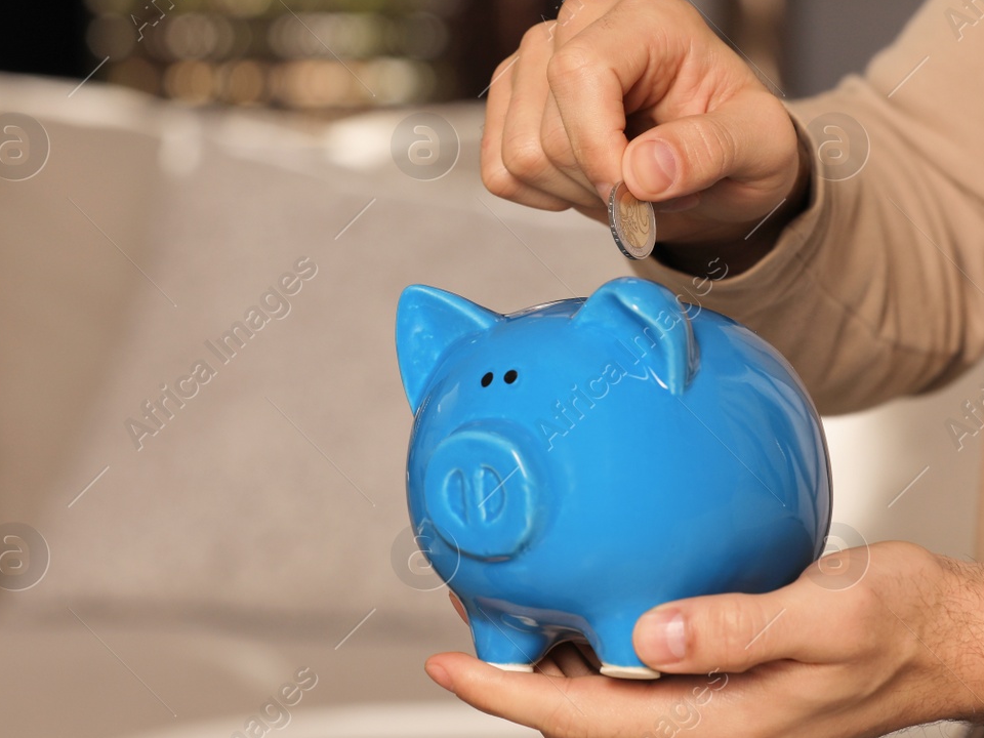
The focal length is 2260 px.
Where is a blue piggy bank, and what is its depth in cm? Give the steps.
Position in the image: (602, 464)
Endpoints: (411, 439), (827, 491)
Apparent span = √((827 − 411)² + (491 − 439)²) = 419 px
Physical span ≈ 13.0 cm
Distance = focal length × physical span ÷ apparent span = 2260 × 13.0 ÷ 419 = 70.1 cm
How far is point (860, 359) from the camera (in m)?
0.921
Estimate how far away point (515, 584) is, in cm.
70.1
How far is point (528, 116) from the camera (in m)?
0.764
